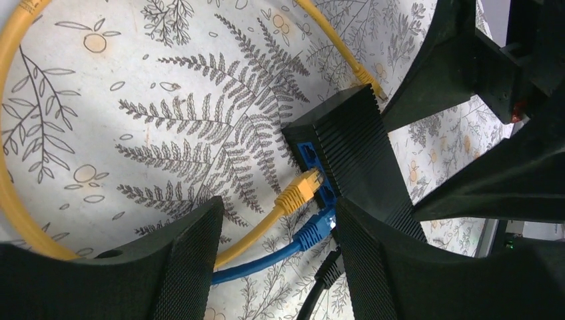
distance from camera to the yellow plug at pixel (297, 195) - 165 millimetres.
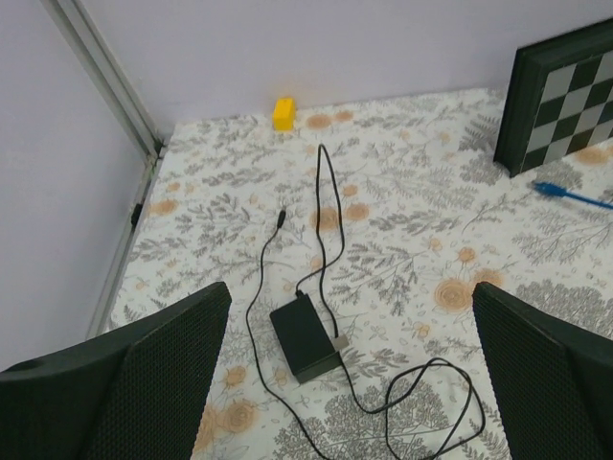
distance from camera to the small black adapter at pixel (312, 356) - 370 millimetres.
